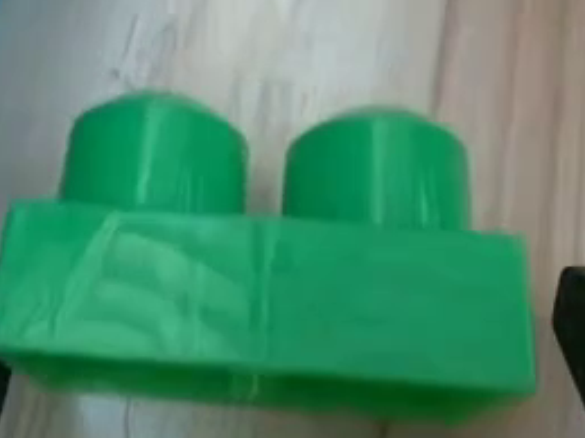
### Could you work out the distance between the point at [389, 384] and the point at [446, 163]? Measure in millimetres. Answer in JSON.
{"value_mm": 30}

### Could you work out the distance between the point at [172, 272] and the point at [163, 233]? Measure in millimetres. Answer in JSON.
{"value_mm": 5}

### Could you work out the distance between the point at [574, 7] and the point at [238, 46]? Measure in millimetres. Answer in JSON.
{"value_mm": 61}

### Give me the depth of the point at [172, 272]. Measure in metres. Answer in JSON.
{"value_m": 0.085}

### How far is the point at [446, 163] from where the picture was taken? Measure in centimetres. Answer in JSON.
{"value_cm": 9.8}

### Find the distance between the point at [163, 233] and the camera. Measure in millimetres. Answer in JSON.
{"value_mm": 86}

